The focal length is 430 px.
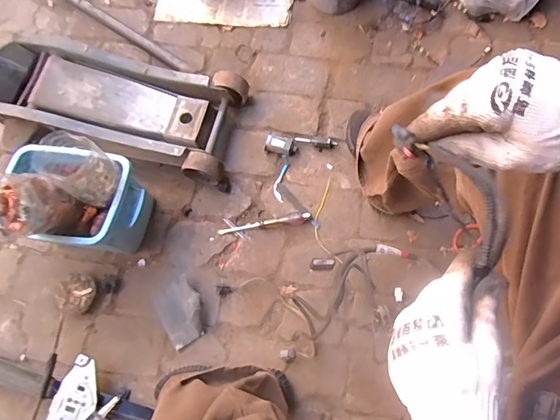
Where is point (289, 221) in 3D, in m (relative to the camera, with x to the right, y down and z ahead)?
(0.026, 0.027, 0.969)

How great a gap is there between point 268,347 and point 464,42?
88.5 cm

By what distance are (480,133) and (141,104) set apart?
0.905m

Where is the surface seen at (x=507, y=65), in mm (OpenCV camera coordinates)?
(150, -95, 267)

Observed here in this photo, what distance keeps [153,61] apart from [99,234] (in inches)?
19.54

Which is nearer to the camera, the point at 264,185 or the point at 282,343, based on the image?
the point at 282,343

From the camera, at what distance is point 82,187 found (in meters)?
0.947

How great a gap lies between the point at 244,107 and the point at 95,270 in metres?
0.503

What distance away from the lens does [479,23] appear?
41.05 inches

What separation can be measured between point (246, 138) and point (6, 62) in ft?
1.730

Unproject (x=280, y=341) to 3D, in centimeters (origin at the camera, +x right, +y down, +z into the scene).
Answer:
(0.5, 27.7, 90.9)

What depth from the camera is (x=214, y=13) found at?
1179 mm

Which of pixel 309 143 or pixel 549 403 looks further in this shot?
pixel 309 143

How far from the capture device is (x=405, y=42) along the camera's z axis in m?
1.085

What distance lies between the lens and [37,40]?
1070mm

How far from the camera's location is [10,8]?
4.232ft

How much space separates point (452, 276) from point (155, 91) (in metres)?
0.911

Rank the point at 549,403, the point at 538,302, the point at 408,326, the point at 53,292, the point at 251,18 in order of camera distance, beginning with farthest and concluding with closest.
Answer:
1. the point at 251,18
2. the point at 53,292
3. the point at 538,302
4. the point at 549,403
5. the point at 408,326

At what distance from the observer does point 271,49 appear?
1.133 m

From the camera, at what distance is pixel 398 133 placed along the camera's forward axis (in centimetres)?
30.9

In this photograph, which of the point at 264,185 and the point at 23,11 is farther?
the point at 23,11

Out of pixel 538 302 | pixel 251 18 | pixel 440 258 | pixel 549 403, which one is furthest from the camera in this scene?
pixel 251 18

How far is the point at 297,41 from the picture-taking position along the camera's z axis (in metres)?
1.116
